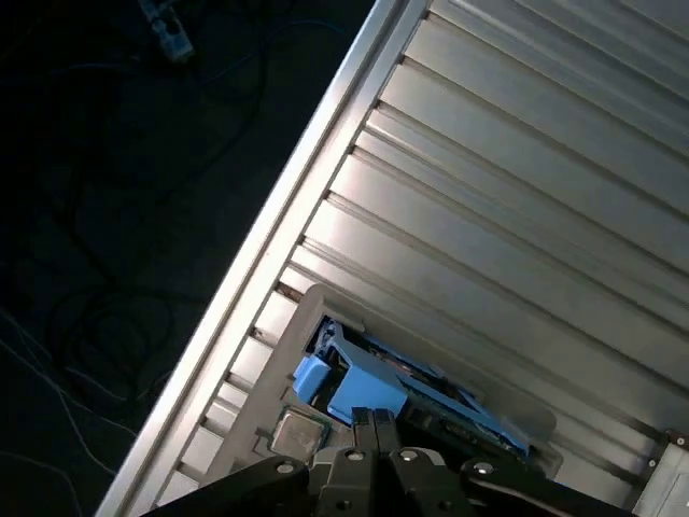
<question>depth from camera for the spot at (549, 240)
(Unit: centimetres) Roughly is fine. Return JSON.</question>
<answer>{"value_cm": 33}</answer>
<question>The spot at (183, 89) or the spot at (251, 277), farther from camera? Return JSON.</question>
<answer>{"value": "spot at (183, 89)"}</answer>
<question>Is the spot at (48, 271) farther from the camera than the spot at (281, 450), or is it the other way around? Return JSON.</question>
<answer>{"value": "spot at (48, 271)"}</answer>
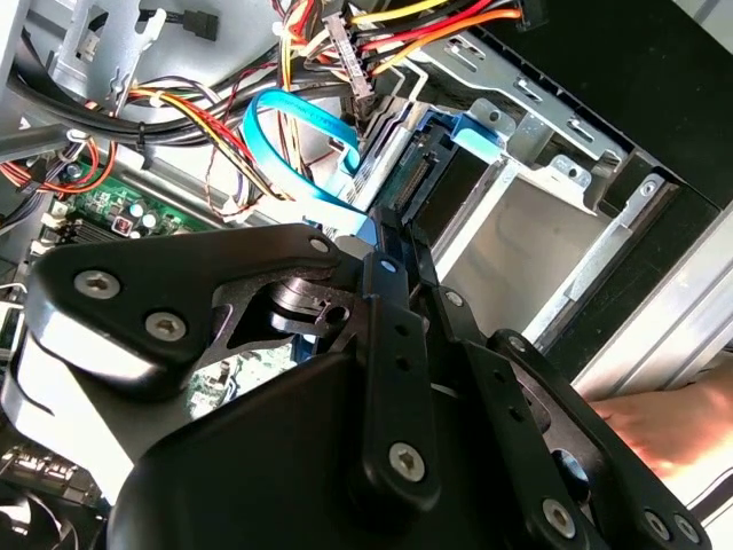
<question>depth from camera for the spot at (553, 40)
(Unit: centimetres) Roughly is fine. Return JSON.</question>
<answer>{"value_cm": 13}</answer>
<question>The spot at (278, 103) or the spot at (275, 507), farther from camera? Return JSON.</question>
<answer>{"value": "spot at (278, 103)"}</answer>
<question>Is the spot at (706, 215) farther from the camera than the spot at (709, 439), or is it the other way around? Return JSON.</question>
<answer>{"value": "spot at (709, 439)"}</answer>
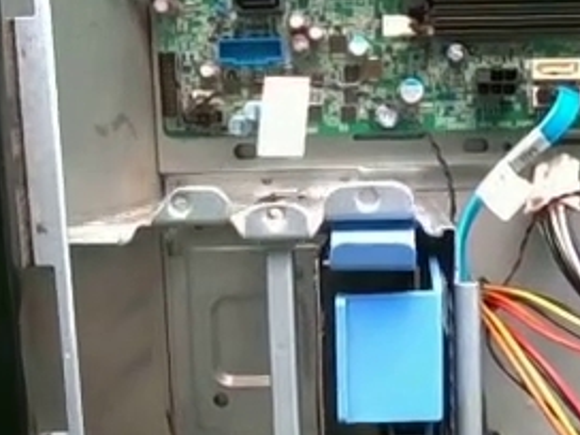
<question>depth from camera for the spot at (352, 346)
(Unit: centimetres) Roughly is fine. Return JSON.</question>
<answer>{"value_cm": 17}</answer>
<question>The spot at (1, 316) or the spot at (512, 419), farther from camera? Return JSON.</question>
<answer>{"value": "spot at (512, 419)"}</answer>
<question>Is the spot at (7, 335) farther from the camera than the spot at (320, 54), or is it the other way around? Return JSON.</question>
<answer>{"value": "spot at (320, 54)"}</answer>
